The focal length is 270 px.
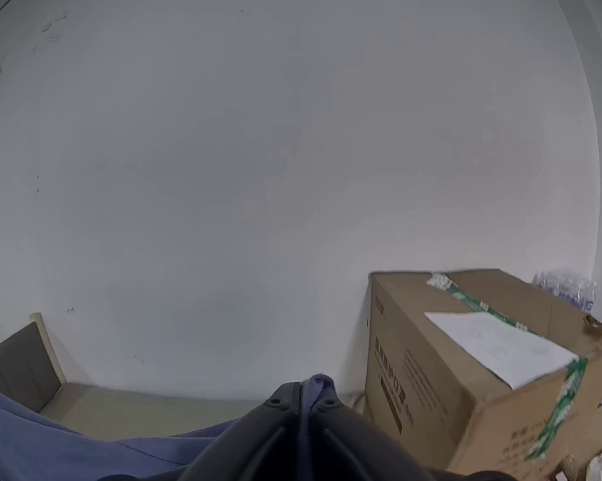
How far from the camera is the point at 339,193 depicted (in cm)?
82.0

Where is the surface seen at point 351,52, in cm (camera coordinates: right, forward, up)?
(16.5, 74.3, 63.5)

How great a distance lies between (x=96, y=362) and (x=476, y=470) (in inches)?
55.28

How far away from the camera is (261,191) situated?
81.3 cm

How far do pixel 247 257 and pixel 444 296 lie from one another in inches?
23.68

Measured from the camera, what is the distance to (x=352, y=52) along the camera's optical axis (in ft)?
2.441

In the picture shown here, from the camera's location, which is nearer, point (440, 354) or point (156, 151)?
point (440, 354)

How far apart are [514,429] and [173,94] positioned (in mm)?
1223

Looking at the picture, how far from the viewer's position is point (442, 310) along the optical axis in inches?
21.38

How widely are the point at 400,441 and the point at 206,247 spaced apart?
0.802 metres

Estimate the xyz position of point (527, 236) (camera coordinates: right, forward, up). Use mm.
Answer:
(942, 850, 52)

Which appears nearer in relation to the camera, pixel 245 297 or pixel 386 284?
pixel 386 284

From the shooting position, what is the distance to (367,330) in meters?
0.894

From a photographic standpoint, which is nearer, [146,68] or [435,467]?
[435,467]

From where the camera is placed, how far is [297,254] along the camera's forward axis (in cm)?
84.7

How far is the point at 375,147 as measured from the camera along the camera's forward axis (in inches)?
31.44

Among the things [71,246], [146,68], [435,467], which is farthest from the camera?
[71,246]

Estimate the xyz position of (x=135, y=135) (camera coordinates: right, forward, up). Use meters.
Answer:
(-0.563, 0.764, 0.379)

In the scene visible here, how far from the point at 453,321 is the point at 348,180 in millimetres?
513

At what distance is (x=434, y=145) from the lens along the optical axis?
797mm

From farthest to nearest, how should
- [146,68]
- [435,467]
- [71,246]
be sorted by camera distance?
[71,246] > [146,68] > [435,467]

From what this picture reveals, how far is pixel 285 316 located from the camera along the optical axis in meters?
0.877

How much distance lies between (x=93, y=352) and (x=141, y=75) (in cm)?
114.7
